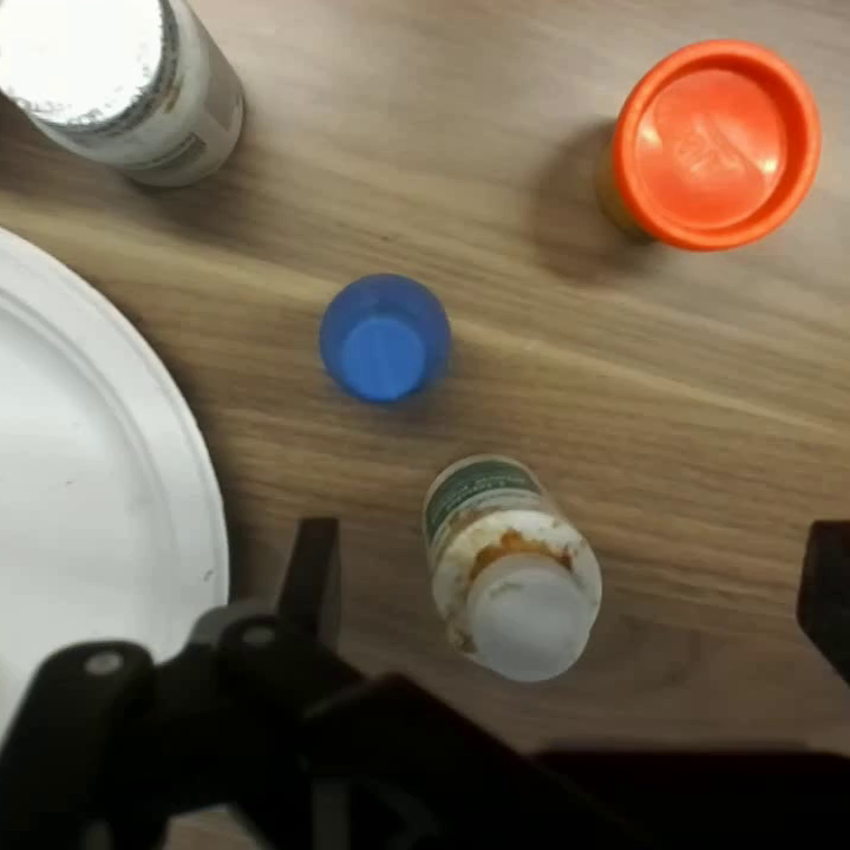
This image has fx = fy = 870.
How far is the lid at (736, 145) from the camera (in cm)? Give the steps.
True size ~ 5.1 cm
Endpoints: (613, 145), (819, 145)
Size in pixels = 819 - 613 = 206 px
Depth = focal length * true size / size in pixels = 870 * 5.1 / 206 = 21.5 cm
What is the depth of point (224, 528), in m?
0.263
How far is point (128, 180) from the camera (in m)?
0.266
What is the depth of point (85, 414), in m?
0.272
